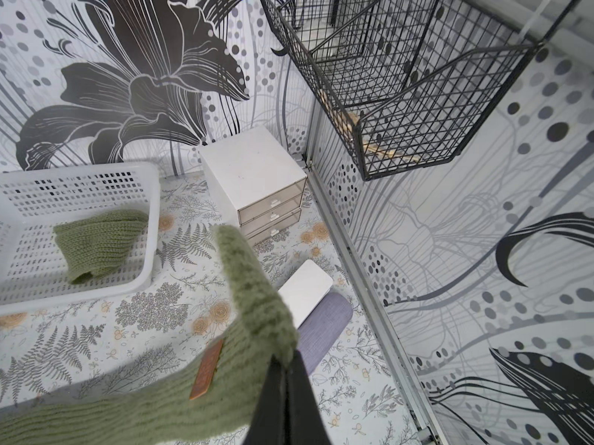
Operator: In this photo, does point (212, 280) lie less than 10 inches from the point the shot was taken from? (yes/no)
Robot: no
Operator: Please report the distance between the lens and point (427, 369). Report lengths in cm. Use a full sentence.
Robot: Point (427, 369) appears at a camera distance of 47.9 centimetres.
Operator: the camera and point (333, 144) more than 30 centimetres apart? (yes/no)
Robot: yes
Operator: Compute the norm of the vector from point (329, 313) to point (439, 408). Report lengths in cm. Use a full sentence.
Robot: Between point (329, 313) and point (439, 408), the distance is 25.8 centimetres.
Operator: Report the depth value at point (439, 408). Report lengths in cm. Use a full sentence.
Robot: The distance between the lens and point (439, 408) is 46.8 centimetres.
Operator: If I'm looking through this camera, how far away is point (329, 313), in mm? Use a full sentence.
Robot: Point (329, 313) lies at roughly 463 millimetres from the camera.
